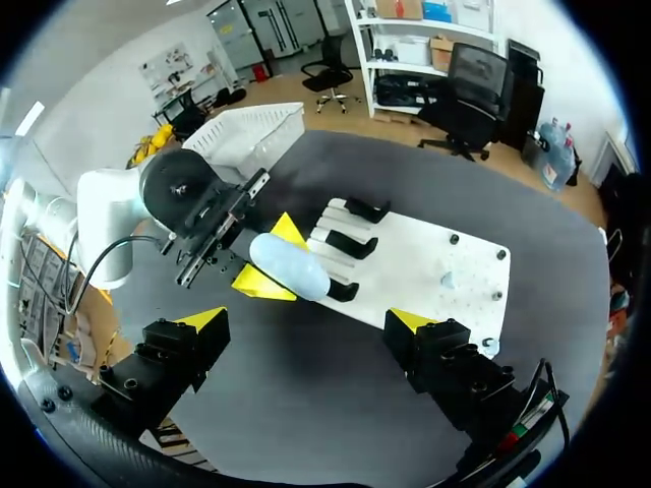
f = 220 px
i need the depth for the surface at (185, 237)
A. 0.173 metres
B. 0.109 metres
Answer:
A
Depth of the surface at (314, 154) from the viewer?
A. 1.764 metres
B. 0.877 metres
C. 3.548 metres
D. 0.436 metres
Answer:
D
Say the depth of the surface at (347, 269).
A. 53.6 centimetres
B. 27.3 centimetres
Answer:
B
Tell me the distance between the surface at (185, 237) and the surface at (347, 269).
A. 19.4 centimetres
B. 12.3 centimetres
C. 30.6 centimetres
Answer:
A
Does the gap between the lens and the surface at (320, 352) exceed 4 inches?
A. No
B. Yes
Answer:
B
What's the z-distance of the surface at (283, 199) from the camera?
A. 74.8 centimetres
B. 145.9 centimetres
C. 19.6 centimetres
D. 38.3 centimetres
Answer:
D
